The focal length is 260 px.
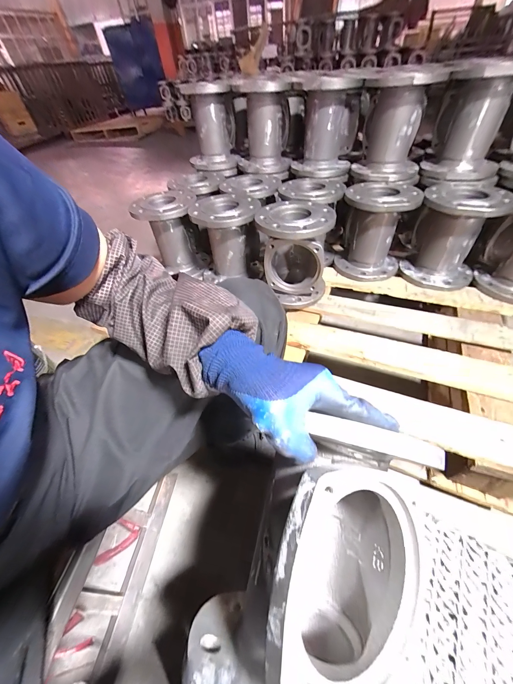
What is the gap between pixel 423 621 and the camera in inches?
11.99

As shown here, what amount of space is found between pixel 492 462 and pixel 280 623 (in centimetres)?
47.1

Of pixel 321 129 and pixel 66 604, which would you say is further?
pixel 321 129

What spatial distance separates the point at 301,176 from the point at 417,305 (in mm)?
537

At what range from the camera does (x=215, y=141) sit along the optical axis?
910 millimetres

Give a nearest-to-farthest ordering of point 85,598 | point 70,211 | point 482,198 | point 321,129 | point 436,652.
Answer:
point 70,211 → point 436,652 → point 85,598 → point 482,198 → point 321,129

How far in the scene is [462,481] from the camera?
513 millimetres

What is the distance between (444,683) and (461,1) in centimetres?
253.0

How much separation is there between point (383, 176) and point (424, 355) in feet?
1.713

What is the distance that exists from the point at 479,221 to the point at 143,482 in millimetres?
873

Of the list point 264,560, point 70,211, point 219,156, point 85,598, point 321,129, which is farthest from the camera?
point 219,156

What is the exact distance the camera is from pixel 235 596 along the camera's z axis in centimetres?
28.8

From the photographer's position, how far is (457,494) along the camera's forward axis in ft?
1.725

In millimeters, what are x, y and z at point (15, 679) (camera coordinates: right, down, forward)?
(-222, 311, 239)

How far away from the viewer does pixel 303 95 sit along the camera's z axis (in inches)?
31.96

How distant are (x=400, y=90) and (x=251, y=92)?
0.383m

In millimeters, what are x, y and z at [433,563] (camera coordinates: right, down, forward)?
(229, 286, 336)

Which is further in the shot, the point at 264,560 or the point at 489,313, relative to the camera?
the point at 489,313

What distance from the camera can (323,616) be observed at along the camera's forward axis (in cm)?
26.2

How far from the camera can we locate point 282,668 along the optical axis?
6.01 inches

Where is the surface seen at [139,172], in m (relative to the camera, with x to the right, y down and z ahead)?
(-0.956, -1.376, 2.113)

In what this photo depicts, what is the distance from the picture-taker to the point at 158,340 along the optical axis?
260mm

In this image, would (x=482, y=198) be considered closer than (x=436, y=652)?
No
